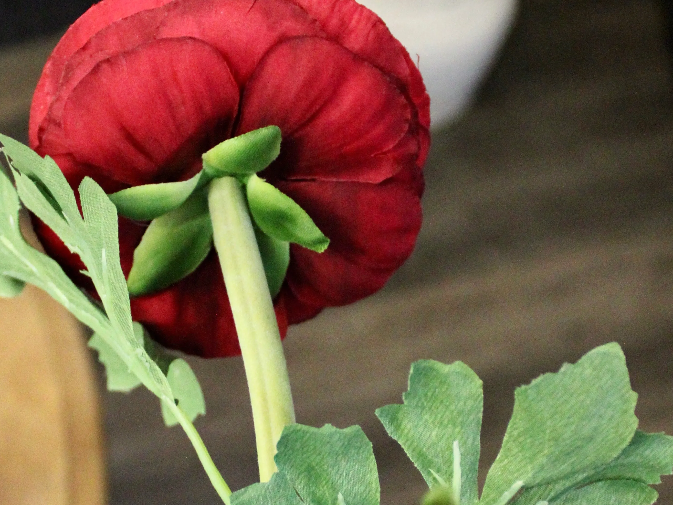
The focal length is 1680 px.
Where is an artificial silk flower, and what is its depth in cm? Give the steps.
Position in the image: (227, 90)
Endpoints: (66, 35), (418, 218)
Span in pixels = √((418 - 66)² + (218 - 35)²) = 397 px
Real span ≈ 9.2 cm
Depth = focal length · real span / span in pixels = 1680 · 9.2 / 397 = 38.9 cm
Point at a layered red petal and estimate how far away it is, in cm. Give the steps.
Position in the image: (144, 114)
Endpoints: (44, 151), (235, 80)
Span in pixels = √((235 - 44)² + (151 - 80)²) = 204 px
Real span ≈ 4.7 cm
Depth = focal length · real span / span in pixels = 1680 · 4.7 / 204 = 38.7 cm
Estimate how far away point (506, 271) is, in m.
2.33
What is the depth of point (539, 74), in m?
2.63
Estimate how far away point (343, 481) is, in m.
0.38
